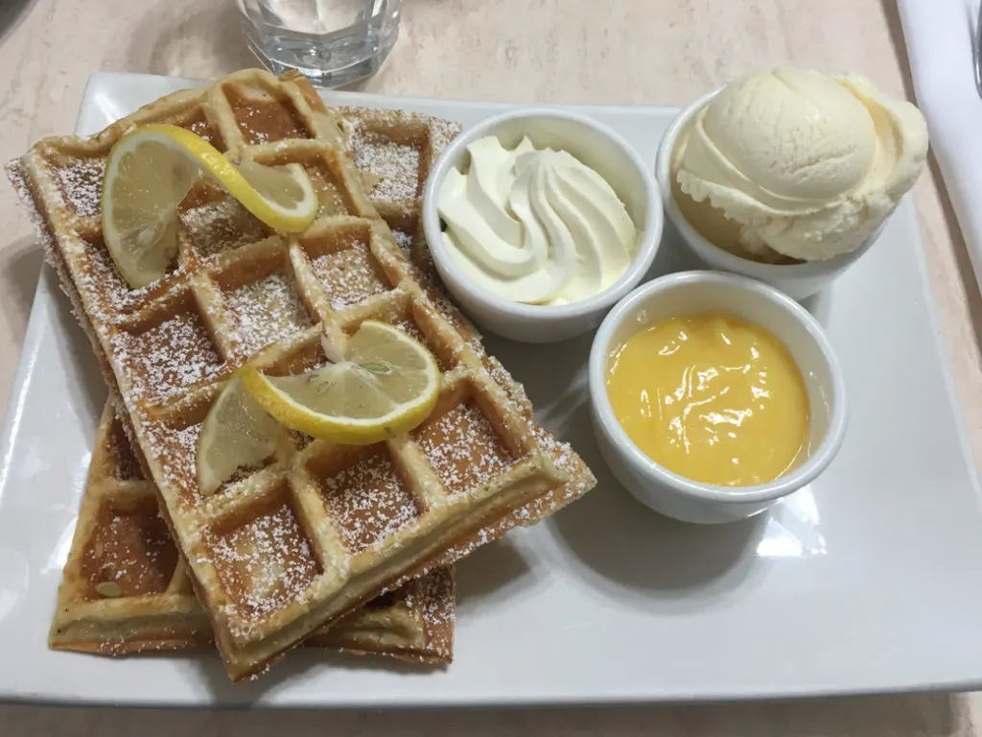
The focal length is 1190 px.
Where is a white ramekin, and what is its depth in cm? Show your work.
Pixel: (746, 309)
Edge pixels: (680, 519), (750, 279)
Size in the image = √((750 − 680)² + (519 − 279)²) = 250 px
Real size ≈ 6.9 cm
Depth = focal length × real size ÷ size in the image = 1190 × 6.9 ÷ 250 = 32.8 cm
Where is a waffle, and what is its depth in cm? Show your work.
Pixel: (279, 331)
Edge pixels: (147, 110), (411, 577)
Size in the image = √((411 − 147)² + (577 − 110)²) = 536 px
Real size ≈ 14.5 cm
Depth = focal length × real size ÷ size in the image = 1190 × 14.5 ÷ 536 = 32.2 cm
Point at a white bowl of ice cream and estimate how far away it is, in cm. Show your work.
Pixel: (788, 175)
Edge pixels: (665, 204), (926, 139)
Size in the image = √((926 − 665)² + (204 − 139)²) = 269 px
Real size ≈ 7.6 cm
Depth = focal length × real size ÷ size in the image = 1190 × 7.6 ÷ 269 = 33.6 cm
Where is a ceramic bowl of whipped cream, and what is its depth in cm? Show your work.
Pixel: (540, 223)
Edge pixels: (424, 217), (660, 227)
Size in the image = √((660 − 424)² + (227 − 217)²) = 236 px
Real size ≈ 6.9 cm
Depth = focal length × real size ÷ size in the image = 1190 × 6.9 ÷ 236 = 34.8 cm
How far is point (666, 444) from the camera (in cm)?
32.4
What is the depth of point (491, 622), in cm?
32.2
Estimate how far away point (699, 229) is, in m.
0.356
